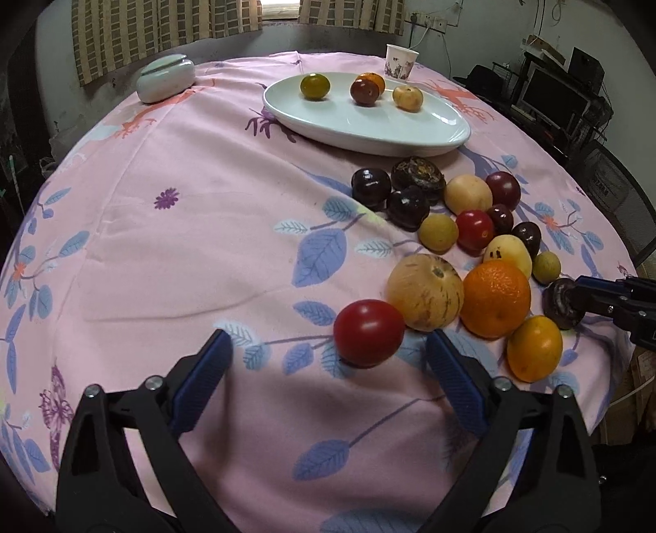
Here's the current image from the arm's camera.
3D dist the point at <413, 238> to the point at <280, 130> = 17.2 cm
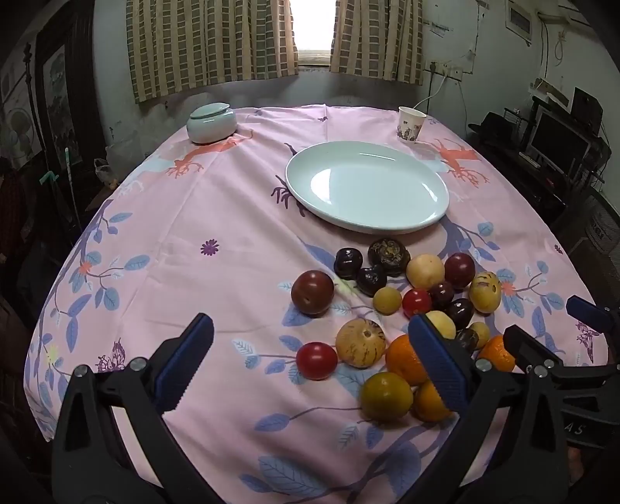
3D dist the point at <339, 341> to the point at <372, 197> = 23.9 cm
